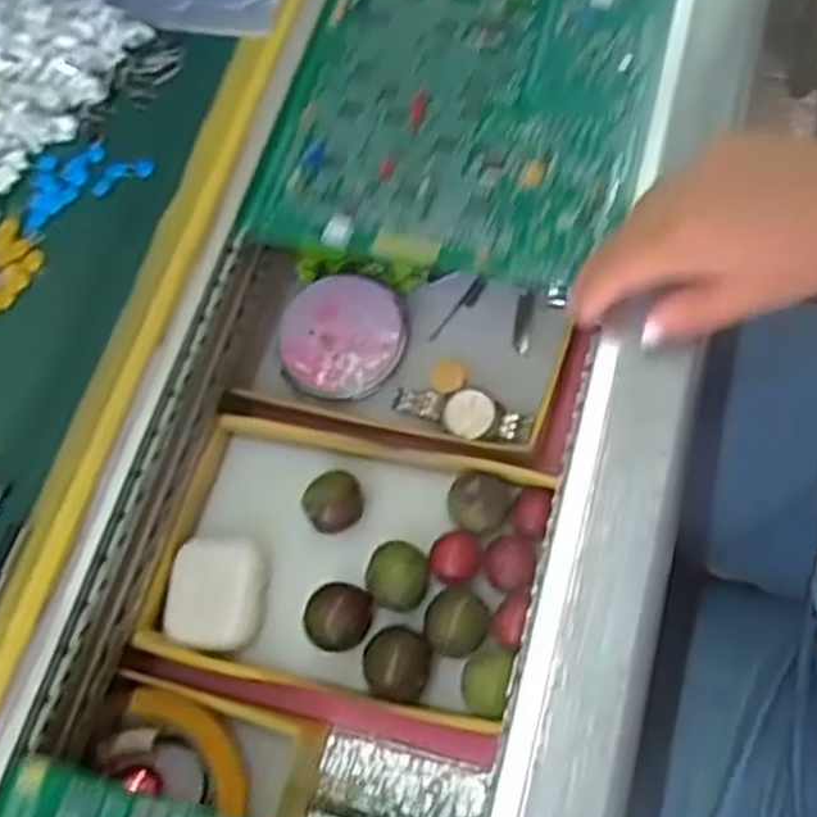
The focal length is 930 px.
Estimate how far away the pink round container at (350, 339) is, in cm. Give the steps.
Opposite edges: (277, 338), (408, 338)
Actual span ≈ 7.2 cm
Apparent span = 408 - 277 = 131 px
Depth = focal length * actual span / apparent span = 930 * 7.2 / 131 = 51.1 cm
